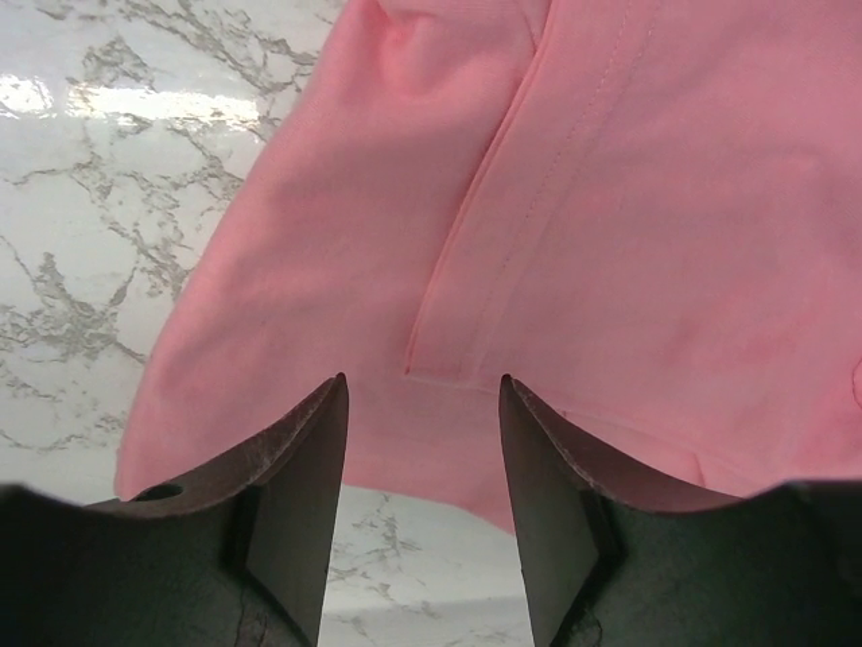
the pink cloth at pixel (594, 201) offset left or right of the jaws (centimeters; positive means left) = -5.0
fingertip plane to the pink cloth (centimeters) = 4.4
